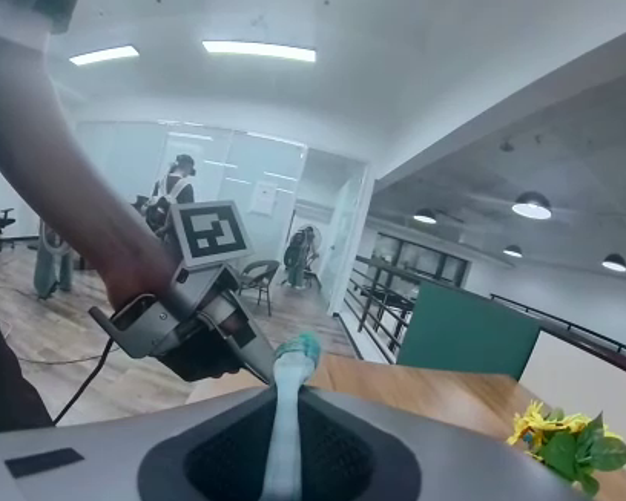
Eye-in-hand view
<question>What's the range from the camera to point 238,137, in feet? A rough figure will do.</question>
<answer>10</answer>
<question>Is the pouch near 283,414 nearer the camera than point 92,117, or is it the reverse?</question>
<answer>pouch near 283,414</answer>
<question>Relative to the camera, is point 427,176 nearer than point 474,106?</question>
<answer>no</answer>
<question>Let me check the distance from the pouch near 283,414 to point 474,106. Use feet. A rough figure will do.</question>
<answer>7</answer>
